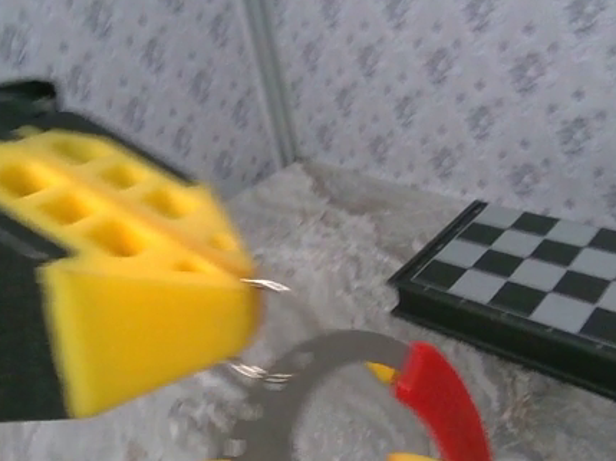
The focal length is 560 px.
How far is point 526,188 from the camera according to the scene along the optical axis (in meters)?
0.69

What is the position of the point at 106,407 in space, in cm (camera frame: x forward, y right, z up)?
(10.7, -3.9, -3.5)

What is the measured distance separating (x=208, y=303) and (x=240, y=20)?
851mm

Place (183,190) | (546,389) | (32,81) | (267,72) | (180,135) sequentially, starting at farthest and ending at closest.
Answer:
1. (267,72)
2. (180,135)
3. (546,389)
4. (32,81)
5. (183,190)

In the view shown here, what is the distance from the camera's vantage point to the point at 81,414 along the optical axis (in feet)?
0.35

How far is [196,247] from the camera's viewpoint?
4.42 inches

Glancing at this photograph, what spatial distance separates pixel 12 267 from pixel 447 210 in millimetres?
677

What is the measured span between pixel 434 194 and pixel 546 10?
266 millimetres

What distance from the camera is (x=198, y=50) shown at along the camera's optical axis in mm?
850

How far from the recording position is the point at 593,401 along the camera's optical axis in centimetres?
43.7

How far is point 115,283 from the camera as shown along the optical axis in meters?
0.10

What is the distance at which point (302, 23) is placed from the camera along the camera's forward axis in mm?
849

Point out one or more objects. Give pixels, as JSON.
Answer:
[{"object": "keyring", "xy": [274, 422]}]

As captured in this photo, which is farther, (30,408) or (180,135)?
(180,135)

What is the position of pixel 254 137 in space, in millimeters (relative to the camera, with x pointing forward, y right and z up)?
(957, -90, 156)

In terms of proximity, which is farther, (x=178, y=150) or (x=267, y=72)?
(x=267, y=72)

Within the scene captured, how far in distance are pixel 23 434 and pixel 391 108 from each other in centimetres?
60.2

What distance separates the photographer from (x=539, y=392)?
17.92 inches
